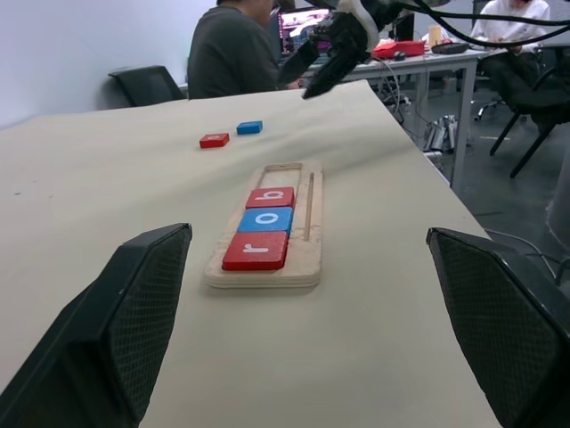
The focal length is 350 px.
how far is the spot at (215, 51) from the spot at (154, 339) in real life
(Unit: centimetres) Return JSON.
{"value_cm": 96.4}
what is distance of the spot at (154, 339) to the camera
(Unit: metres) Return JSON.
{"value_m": 0.074}
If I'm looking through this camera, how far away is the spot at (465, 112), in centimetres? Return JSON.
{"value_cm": 136.9}
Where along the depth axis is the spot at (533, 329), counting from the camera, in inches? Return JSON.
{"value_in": 2.4}
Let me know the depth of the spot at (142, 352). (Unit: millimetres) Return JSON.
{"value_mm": 68}
